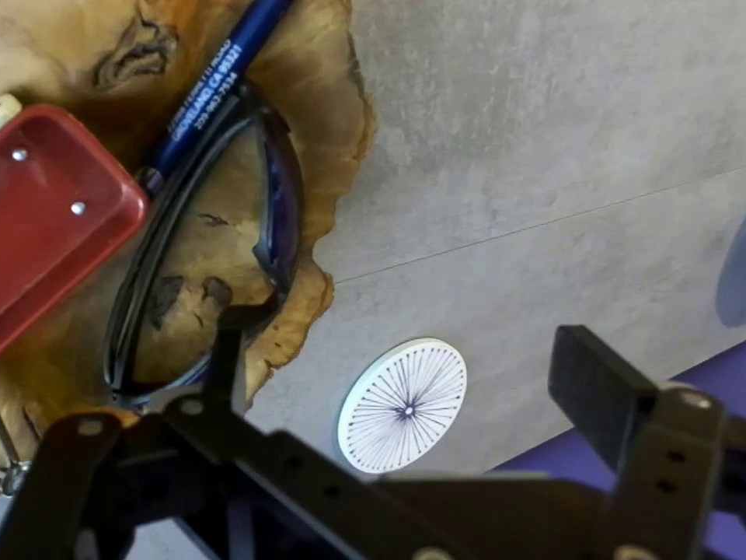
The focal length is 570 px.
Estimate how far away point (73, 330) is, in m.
0.225
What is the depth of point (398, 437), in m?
0.388
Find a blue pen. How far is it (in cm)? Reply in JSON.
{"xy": [246, 40], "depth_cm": 19.1}
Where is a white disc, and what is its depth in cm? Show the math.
Pixel: (402, 405)
Edges: (347, 459), (456, 350)
Apparent size = √((456 − 347)² + (459 − 350)²) = 154 px
Physical size ≈ 10.3 cm
Depth = focal length × physical size ÷ apparent size = 570 × 10.3 ÷ 154 = 38.1 cm
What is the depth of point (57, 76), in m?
0.181
